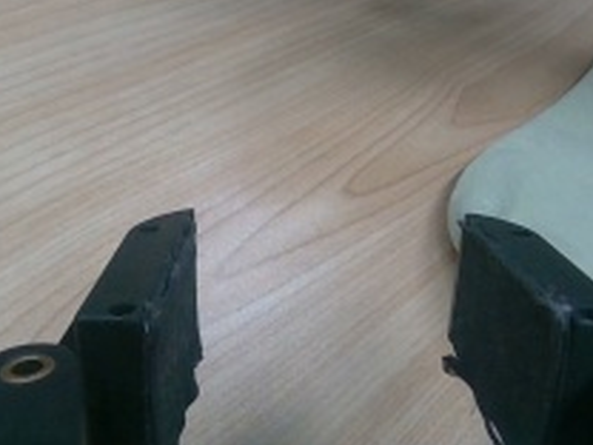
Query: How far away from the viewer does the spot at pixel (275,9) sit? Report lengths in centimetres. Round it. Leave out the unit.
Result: 24
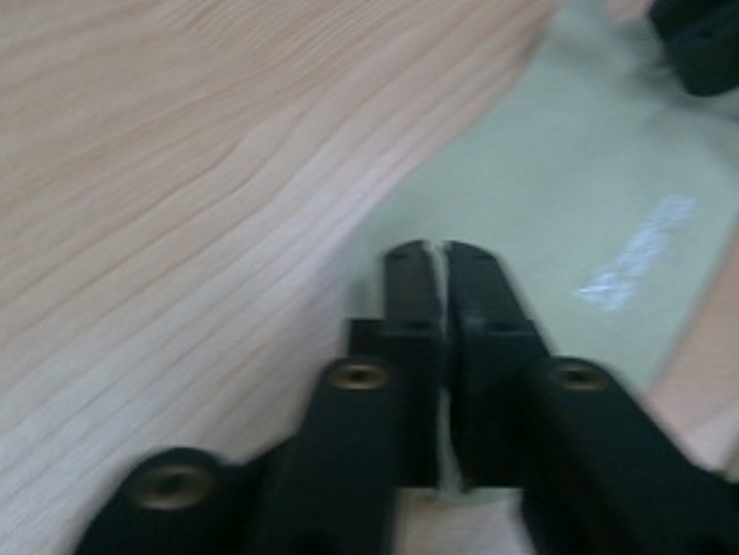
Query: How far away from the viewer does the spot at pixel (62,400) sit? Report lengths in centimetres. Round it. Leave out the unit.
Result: 12
